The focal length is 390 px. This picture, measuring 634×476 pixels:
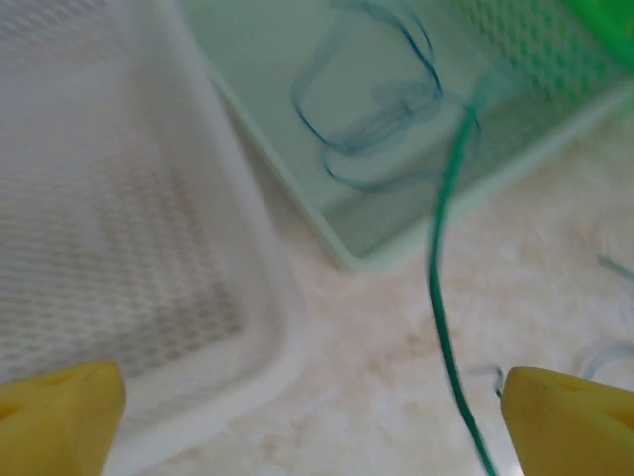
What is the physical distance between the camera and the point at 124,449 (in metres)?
0.182

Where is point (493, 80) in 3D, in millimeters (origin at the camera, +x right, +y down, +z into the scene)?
(171, -150, 361)

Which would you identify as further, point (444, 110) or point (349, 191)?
point (444, 110)

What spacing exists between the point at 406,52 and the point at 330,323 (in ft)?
0.864

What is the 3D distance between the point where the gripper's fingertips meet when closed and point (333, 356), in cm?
21.1

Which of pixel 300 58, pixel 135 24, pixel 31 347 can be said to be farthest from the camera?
pixel 300 58

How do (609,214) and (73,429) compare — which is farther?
(609,214)

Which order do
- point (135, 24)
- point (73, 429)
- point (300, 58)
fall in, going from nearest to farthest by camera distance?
1. point (73, 429)
2. point (135, 24)
3. point (300, 58)

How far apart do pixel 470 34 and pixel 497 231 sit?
0.638 feet

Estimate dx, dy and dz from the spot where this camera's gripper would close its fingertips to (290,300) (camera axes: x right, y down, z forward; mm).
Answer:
(-11, -3, 109)

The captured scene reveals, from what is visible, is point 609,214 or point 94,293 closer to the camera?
point 94,293

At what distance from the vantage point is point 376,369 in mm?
295

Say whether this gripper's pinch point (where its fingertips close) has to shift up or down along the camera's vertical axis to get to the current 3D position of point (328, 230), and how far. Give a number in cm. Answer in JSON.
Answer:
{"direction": "up", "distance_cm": 4.1}

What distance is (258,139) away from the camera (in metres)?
0.251

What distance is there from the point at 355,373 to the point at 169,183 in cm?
21.4

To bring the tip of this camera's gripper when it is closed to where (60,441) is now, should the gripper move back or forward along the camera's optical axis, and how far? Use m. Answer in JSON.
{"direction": "back", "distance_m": 0.020}

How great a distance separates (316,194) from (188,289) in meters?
0.128

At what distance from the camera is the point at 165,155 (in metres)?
0.333

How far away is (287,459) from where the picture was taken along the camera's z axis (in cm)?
27.7

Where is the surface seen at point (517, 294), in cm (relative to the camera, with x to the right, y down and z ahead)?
(16.7, 4.2, 31.2)

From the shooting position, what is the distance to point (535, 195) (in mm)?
335

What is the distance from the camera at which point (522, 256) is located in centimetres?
32.0

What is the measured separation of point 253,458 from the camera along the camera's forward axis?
0.277 metres

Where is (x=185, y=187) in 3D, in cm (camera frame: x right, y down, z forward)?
(-10.4, -4.4, 32.5)

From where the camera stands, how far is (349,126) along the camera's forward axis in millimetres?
347

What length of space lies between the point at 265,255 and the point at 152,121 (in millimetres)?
209

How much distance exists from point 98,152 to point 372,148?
0.237 m
